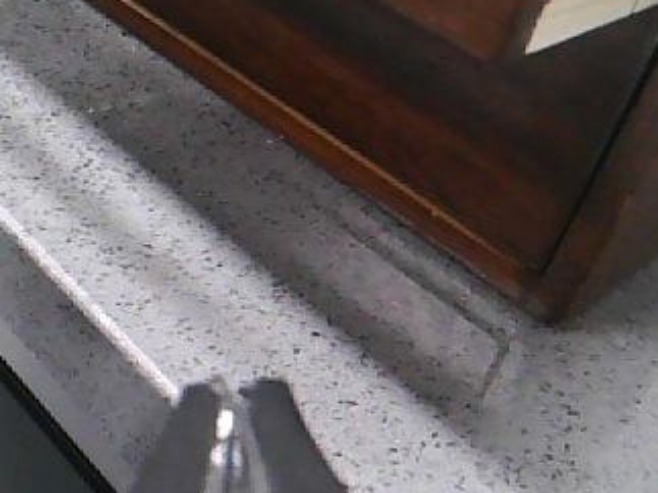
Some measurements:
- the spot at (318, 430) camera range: 281 mm
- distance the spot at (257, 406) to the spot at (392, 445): 185 mm
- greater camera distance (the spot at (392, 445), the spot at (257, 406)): the spot at (392, 445)
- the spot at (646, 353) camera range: 350 mm
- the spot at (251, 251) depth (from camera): 334 mm
